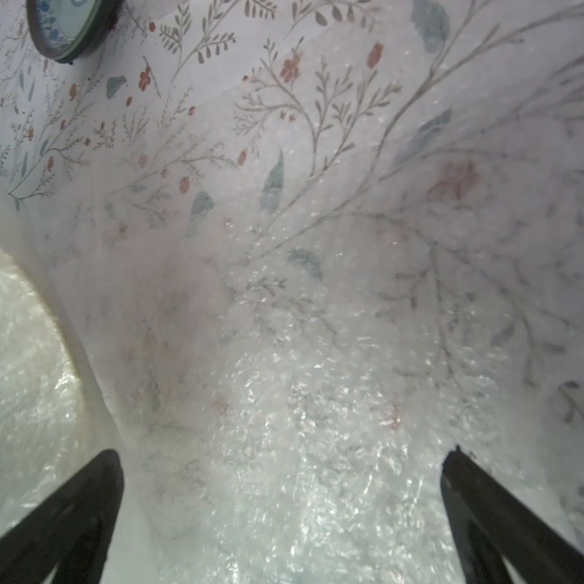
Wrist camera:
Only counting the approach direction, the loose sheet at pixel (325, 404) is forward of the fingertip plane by 6 cm.
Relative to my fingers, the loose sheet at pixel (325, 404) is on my right.
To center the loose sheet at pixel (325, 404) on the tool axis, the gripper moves 2 cm to the right and 3 cm down.
